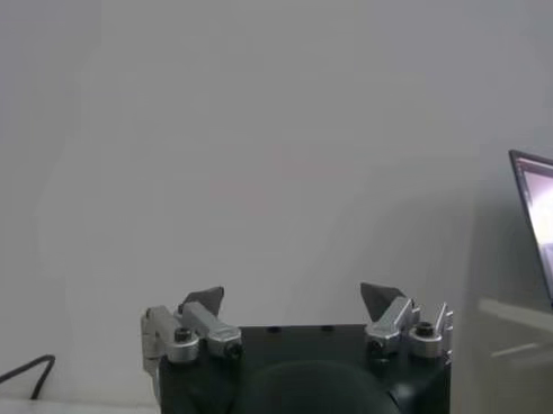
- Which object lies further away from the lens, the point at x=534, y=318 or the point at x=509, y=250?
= point at x=509, y=250
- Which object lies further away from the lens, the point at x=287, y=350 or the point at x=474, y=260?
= point at x=474, y=260
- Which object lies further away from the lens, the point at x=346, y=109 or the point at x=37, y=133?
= point at x=346, y=109
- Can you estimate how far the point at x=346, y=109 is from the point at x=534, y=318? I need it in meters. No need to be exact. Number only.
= 0.41
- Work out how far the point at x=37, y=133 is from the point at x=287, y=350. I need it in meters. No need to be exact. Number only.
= 0.53
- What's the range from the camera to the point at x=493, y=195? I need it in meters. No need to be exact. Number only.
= 0.67
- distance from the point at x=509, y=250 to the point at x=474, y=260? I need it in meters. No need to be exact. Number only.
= 0.08
